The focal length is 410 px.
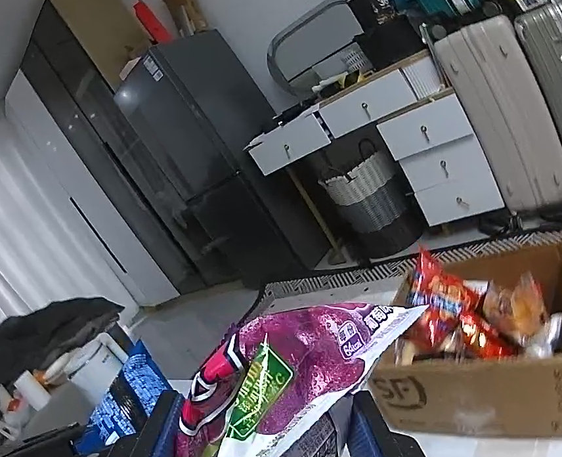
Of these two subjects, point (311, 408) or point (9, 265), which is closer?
point (311, 408)

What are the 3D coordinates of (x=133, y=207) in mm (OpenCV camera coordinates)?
(-1083, -183, 2860)

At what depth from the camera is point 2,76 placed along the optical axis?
270.7 cm

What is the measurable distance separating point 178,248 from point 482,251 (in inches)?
82.02

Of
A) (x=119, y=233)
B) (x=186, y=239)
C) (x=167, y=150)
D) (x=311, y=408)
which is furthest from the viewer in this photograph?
(x=119, y=233)

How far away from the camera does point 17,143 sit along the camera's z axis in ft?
10.09

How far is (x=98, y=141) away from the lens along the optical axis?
2633mm

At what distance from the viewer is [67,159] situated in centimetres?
292.2

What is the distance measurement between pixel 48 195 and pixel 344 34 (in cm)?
280.6

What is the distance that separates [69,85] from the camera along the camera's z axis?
244.5 cm

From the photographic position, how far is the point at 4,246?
113.92 inches

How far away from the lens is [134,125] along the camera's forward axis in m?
2.33

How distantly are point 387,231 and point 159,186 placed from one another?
4.938 feet

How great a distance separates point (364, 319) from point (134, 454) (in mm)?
70

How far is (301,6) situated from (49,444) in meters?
2.23

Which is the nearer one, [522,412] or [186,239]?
[522,412]

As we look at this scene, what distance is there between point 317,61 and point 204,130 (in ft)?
2.30

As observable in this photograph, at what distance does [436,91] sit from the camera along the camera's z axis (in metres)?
1.44

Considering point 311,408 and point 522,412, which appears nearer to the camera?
point 311,408

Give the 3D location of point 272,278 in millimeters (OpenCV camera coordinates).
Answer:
(-49, 306, 2449)

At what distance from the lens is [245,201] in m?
2.22

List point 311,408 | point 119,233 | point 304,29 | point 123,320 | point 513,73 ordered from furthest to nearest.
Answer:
point 123,320
point 119,233
point 304,29
point 513,73
point 311,408

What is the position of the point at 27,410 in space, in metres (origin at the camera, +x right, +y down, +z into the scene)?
(-0.858, 0.576, 1.061)
